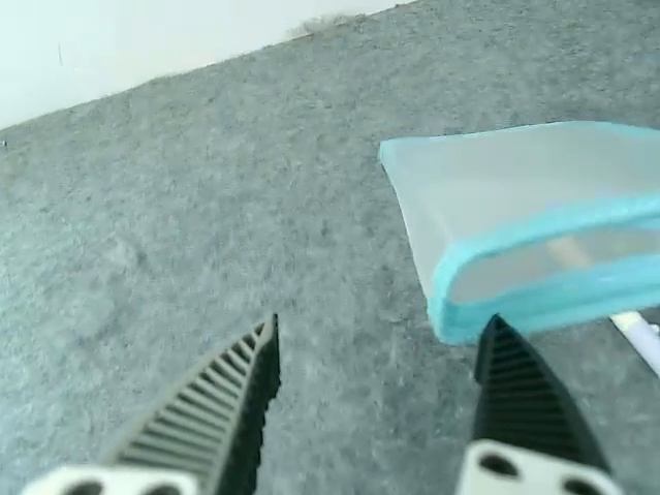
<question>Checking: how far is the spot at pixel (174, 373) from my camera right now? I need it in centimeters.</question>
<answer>26.6 cm</answer>
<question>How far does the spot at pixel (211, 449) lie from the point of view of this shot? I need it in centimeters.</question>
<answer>8.2 cm</answer>
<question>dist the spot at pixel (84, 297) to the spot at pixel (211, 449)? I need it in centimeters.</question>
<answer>26.4 cm</answer>
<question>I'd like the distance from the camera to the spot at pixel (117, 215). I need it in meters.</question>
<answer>0.335 m</answer>
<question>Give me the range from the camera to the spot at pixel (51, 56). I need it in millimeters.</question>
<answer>377 mm</answer>
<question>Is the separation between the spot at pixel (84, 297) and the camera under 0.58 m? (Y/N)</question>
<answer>Y</answer>
